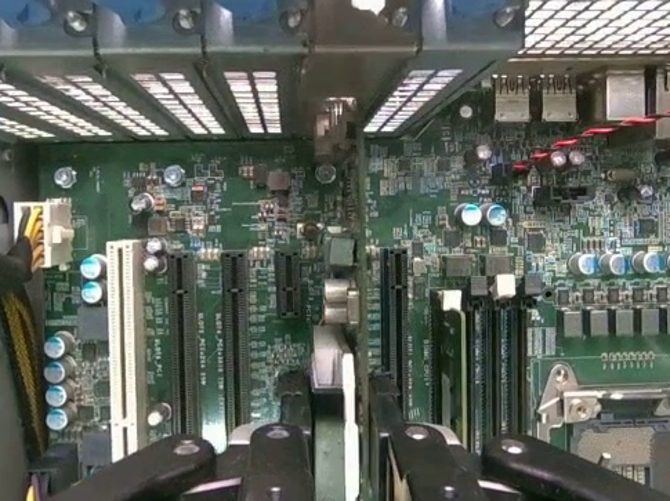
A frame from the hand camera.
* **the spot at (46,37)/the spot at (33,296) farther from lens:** the spot at (33,296)
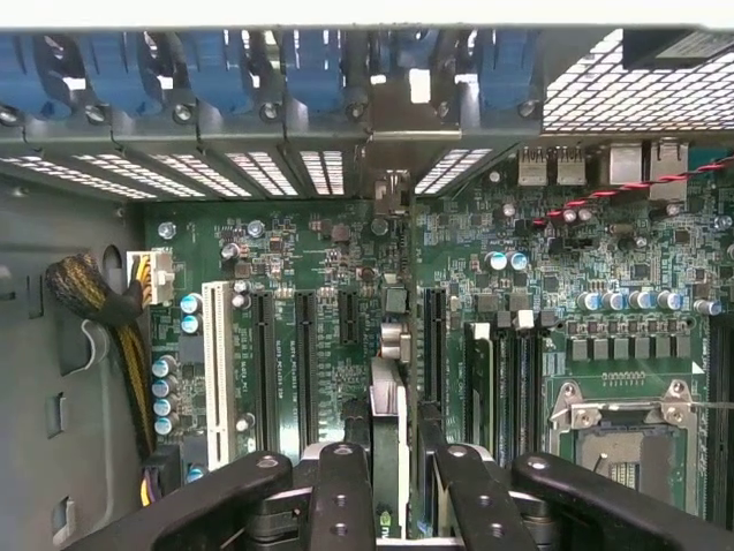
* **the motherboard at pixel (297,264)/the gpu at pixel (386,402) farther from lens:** the motherboard
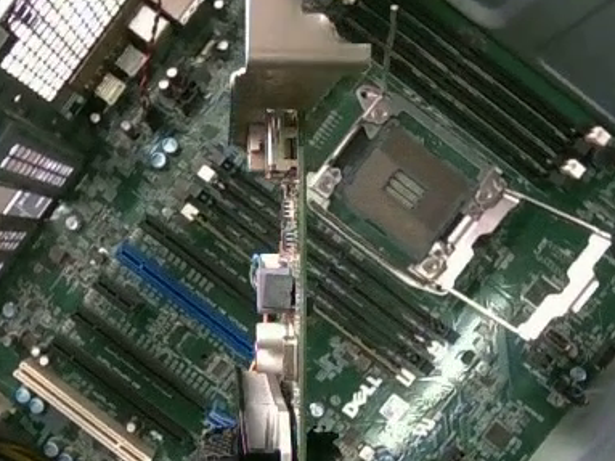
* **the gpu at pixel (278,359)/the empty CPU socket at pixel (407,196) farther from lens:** the empty CPU socket
